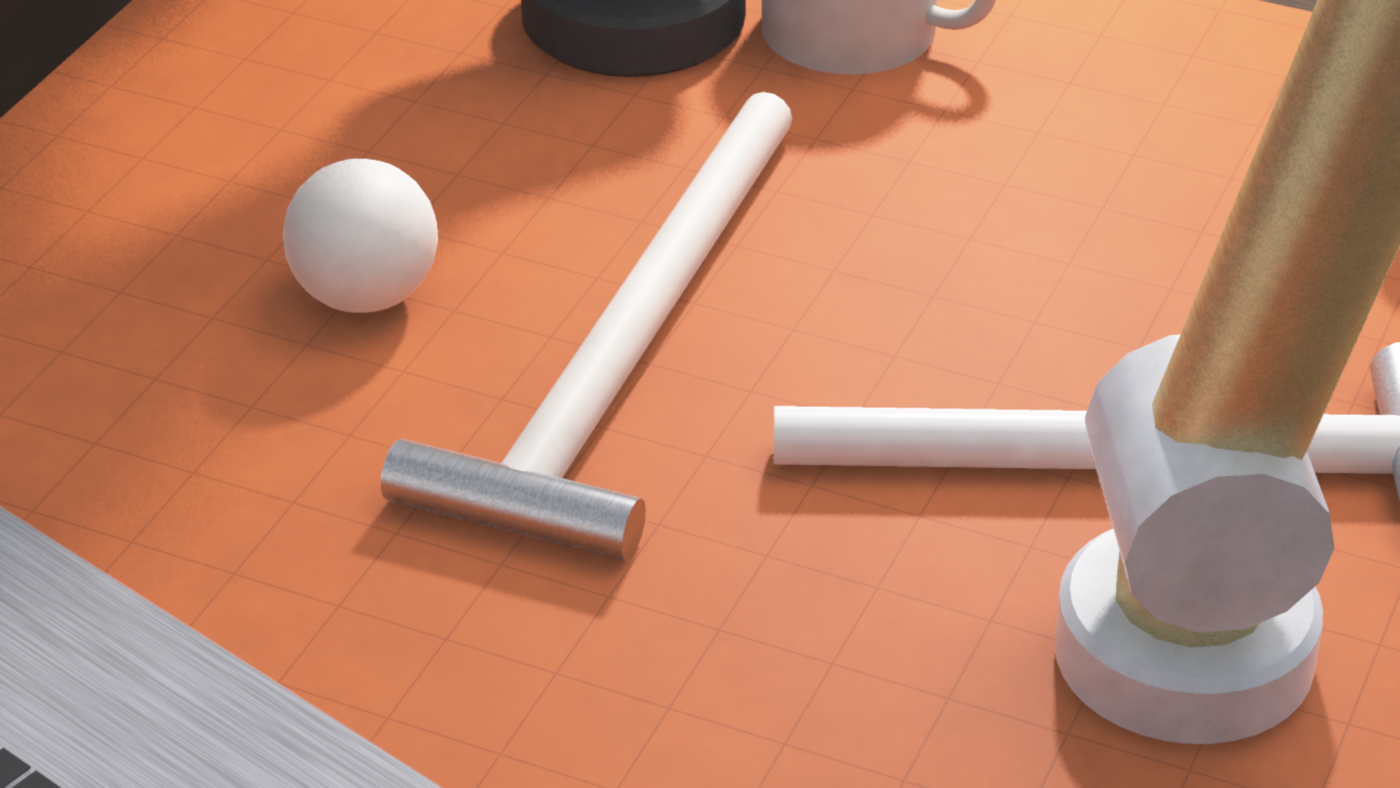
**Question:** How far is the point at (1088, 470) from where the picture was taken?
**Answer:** 4.4 feet

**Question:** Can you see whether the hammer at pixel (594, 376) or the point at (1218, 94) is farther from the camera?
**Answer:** The point at (1218, 94)

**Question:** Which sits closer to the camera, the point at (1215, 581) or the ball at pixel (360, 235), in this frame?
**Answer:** The point at (1215, 581)

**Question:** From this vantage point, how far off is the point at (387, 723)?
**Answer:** 4.0 feet

